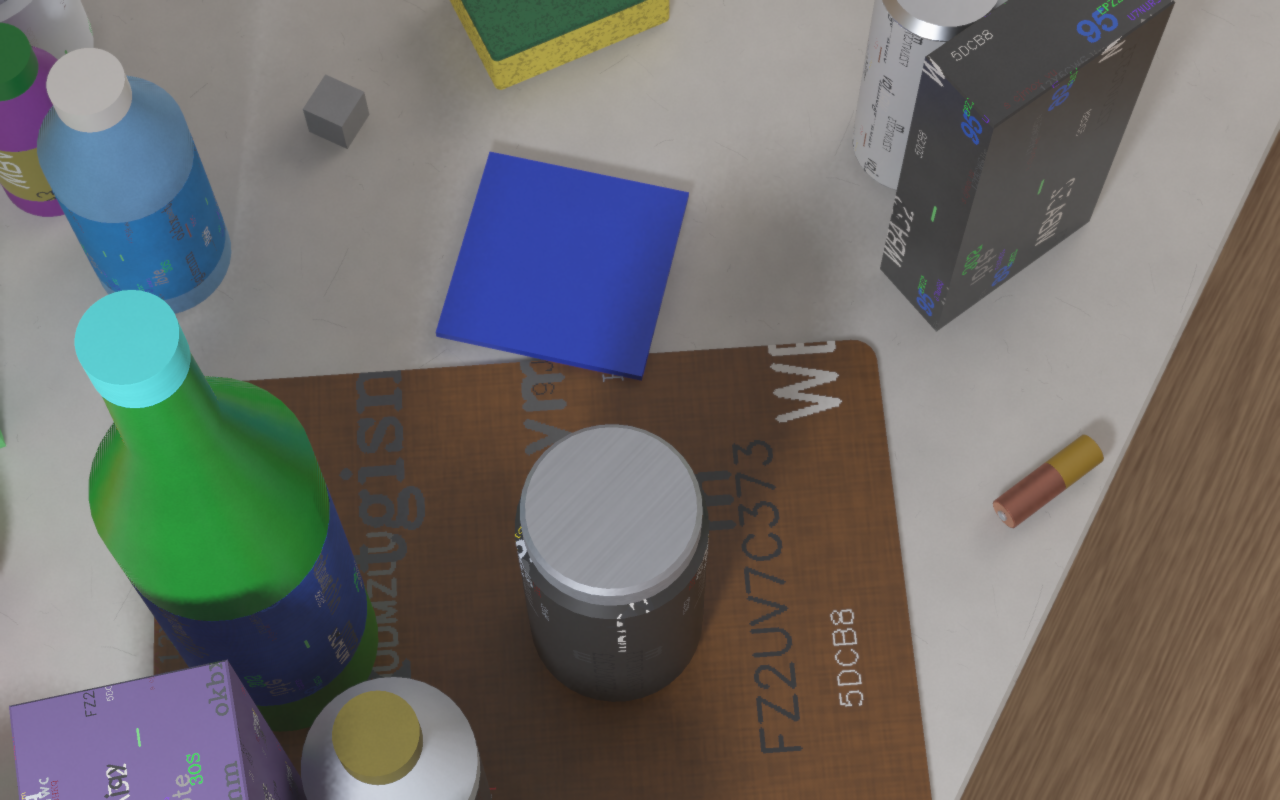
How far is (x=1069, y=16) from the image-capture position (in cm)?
82.3

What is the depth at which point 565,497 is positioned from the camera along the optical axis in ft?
2.589

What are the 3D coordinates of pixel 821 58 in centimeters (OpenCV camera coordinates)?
(8.4, -15.8, 102.3)

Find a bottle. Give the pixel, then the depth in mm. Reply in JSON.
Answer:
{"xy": [131, 181], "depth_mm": 875}

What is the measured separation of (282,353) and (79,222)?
110 millimetres

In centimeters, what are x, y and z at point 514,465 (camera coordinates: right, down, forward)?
(-5.3, 2.8, 94.2)

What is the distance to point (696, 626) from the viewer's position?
86.9cm

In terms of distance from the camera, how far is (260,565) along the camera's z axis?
0.728 m

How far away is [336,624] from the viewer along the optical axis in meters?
0.826

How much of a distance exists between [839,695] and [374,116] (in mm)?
340

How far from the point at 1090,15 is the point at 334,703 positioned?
37.7 cm

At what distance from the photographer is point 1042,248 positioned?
97.3cm

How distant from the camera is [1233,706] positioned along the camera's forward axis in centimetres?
154.3

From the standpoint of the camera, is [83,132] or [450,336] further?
[450,336]

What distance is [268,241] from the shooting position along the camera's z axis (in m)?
0.987

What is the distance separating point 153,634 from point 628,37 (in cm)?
34.8

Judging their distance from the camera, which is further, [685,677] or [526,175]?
[526,175]

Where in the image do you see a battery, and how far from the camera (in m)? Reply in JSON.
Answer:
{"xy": [1048, 481], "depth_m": 0.926}
